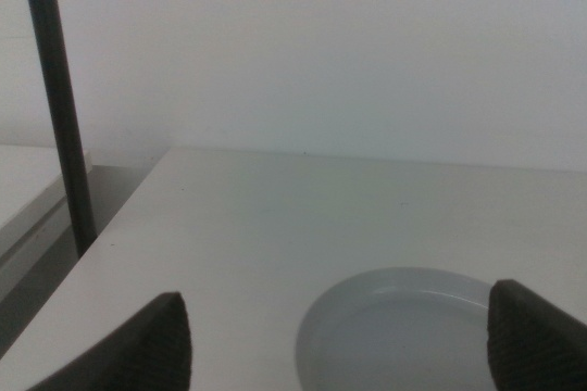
| the dark vertical pole near x=67, y=158 observed depth | 0.406 m |
| left or right the dark vertical pole near x=67, y=158 | Left |
